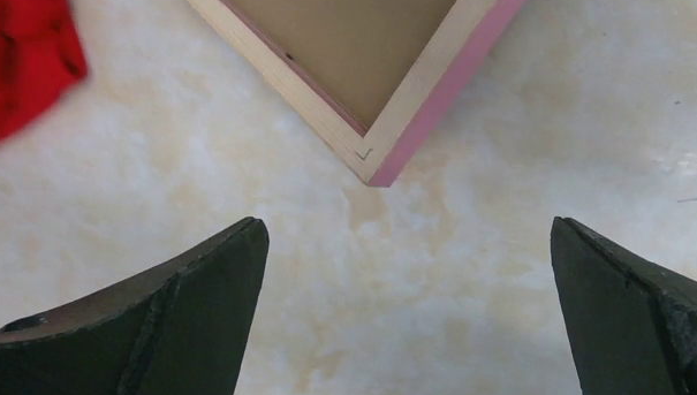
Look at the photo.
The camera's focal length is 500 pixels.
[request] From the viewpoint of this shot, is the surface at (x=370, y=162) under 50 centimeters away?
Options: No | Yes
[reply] Yes
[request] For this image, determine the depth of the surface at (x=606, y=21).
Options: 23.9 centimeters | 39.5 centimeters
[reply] 23.9 centimeters
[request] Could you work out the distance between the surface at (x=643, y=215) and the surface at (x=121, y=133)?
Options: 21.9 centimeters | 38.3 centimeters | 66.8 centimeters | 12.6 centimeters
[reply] 38.3 centimeters
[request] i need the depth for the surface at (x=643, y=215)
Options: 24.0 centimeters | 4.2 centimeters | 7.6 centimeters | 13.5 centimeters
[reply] 24.0 centimeters
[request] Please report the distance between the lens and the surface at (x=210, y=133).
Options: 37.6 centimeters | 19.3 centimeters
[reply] 37.6 centimeters
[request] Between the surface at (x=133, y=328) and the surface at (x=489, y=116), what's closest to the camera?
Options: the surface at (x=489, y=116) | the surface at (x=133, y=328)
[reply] the surface at (x=133, y=328)
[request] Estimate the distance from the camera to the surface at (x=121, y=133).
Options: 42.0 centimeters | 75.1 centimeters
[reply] 42.0 centimeters
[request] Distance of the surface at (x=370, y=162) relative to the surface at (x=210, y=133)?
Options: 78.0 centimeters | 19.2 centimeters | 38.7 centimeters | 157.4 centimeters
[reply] 19.2 centimeters
